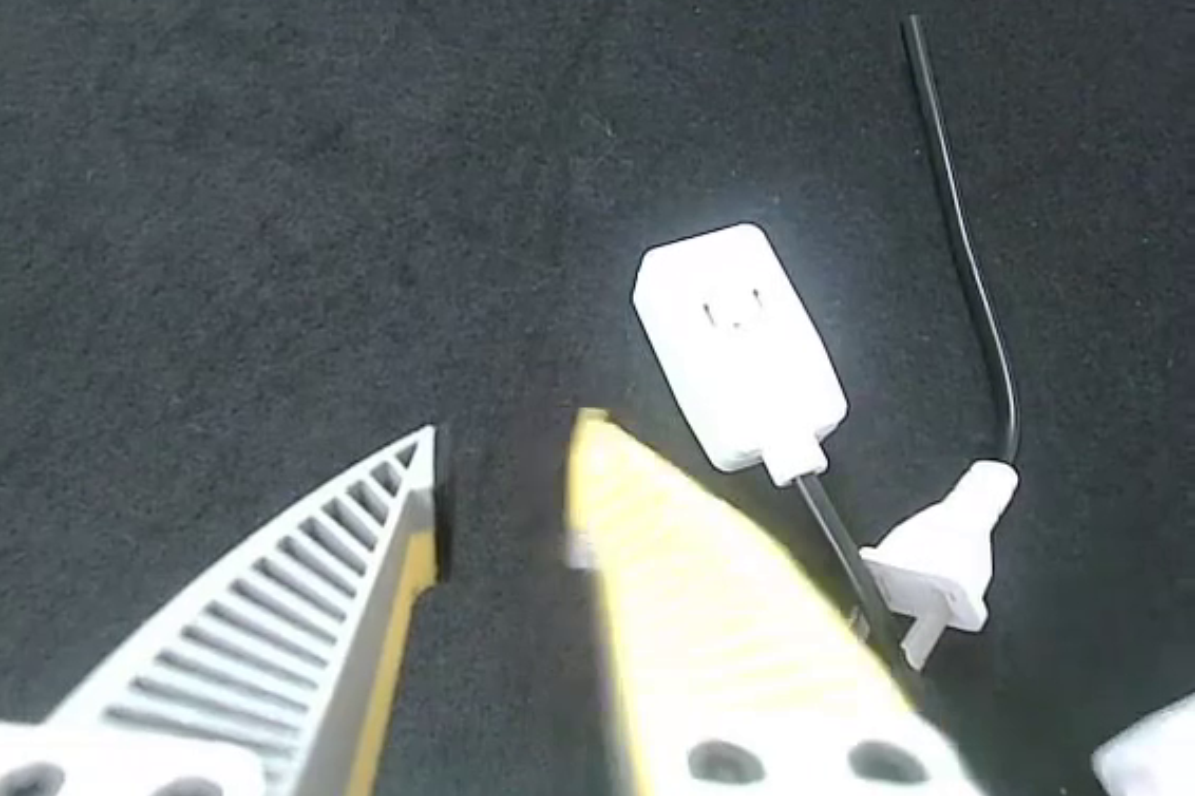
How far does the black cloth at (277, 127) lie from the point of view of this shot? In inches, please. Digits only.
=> 10
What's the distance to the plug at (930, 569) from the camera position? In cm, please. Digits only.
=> 18
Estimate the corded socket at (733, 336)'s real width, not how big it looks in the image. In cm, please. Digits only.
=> 3
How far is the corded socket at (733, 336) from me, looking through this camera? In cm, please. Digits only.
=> 20
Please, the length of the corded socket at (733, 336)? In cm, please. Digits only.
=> 6
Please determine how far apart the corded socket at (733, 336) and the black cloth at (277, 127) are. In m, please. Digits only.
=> 0.13
